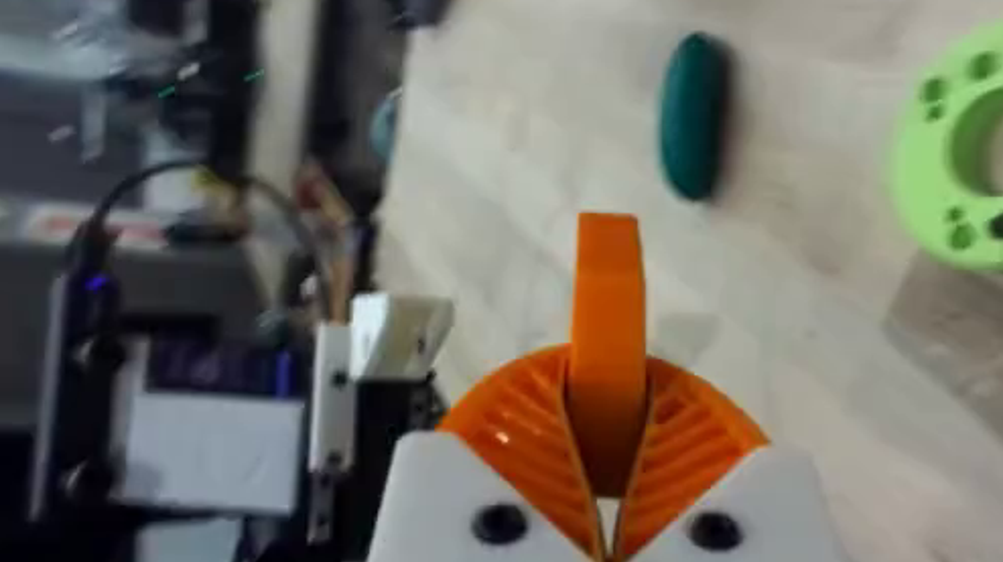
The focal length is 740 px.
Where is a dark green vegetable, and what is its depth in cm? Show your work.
Position in the image: (695, 90)
Edge pixels: (683, 194), (702, 35)
Span in pixels = √((702 - 683)² + (194 - 35)²) = 160 px
Actual span ≈ 8.4 cm
Distance from the camera = focal length · actual span / span in pixels = 740 · 8.4 / 160 = 38.9 cm
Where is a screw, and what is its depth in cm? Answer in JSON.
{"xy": [502, 518], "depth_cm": 11.7}
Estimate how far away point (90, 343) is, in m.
0.36
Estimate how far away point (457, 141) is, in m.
0.75
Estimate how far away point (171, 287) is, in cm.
266.0
